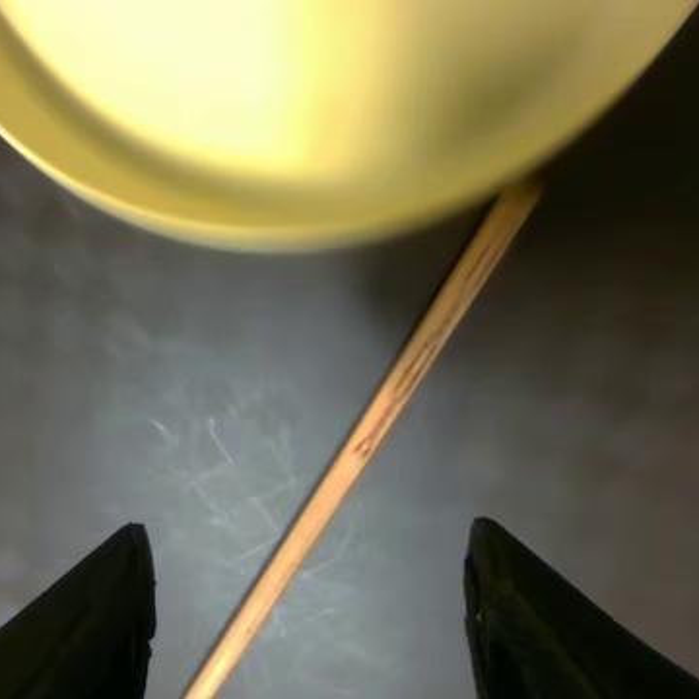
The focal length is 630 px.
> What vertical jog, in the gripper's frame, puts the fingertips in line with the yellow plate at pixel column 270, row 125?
up 0.057 metres
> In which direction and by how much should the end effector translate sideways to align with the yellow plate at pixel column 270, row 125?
left 0.006 metres
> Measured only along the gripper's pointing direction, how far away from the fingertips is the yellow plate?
roughly 0.081 metres
